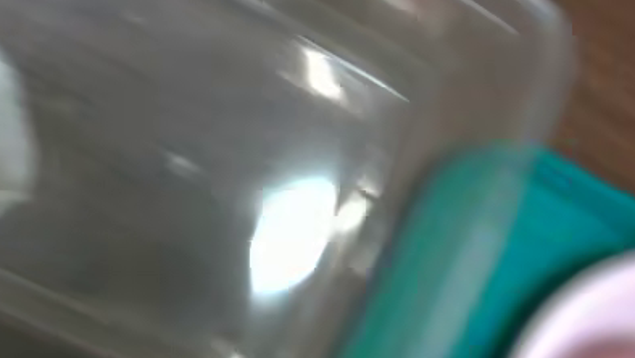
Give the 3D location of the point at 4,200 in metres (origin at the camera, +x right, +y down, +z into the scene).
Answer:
(-0.128, 0.009, 0.201)

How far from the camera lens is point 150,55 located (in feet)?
0.81

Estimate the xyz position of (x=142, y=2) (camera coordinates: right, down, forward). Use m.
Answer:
(-0.083, -0.083, 0.246)

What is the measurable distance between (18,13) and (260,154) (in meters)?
0.13

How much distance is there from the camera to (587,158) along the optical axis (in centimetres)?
30.1

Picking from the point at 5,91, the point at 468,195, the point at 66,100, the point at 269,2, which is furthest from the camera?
the point at 468,195

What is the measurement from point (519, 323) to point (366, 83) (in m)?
0.15

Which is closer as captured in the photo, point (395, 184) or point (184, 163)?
point (184, 163)

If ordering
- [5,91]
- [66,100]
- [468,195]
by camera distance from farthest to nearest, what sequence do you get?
1. [468,195]
2. [66,100]
3. [5,91]

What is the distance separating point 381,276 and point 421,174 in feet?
0.18

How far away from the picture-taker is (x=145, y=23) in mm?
246

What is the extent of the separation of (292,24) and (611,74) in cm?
17.8

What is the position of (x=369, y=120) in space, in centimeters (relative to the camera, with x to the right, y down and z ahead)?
(2.5, -2.9, 26.9)

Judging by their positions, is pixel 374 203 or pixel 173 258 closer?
pixel 173 258

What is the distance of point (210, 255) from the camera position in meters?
0.25

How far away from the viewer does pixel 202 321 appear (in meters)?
0.25

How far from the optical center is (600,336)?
11.29 inches

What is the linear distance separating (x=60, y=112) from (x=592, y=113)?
0.904 feet

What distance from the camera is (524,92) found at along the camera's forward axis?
293mm

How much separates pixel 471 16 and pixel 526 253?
12.7 cm

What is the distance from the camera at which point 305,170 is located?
10.28 inches

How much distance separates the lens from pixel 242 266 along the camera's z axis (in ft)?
0.83
